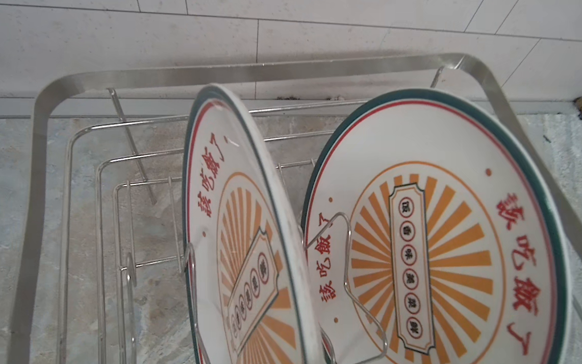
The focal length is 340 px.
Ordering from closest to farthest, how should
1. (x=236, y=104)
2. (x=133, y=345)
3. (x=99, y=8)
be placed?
1. (x=236, y=104)
2. (x=133, y=345)
3. (x=99, y=8)

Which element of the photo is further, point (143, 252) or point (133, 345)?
point (143, 252)

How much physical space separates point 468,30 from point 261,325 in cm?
35.2

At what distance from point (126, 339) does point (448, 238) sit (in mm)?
224

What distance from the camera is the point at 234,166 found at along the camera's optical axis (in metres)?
0.156

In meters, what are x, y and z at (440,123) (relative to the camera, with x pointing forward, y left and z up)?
(0.164, -0.073, 0.026)

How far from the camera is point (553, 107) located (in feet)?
1.481

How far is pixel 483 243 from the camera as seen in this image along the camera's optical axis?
0.146 metres

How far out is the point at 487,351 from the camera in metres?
0.137

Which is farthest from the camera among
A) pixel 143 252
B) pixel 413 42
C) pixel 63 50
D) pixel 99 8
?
pixel 413 42

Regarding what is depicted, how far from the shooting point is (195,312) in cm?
20.9

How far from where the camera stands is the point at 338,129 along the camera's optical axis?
227mm

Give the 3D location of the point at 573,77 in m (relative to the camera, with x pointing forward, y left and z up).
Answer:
(0.430, -0.366, 0.125)

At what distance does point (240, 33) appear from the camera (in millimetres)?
330

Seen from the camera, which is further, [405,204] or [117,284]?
[117,284]

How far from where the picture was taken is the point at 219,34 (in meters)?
0.328

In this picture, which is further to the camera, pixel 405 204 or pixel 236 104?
pixel 405 204

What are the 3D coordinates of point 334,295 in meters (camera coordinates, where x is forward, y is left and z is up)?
(0.238, -0.032, -0.076)

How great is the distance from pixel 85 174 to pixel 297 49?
219 millimetres

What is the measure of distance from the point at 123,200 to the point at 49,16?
14.9cm

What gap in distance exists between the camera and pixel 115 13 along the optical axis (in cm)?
30.2

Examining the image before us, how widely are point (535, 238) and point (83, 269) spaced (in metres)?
0.288

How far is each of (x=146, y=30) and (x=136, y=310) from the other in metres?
0.220
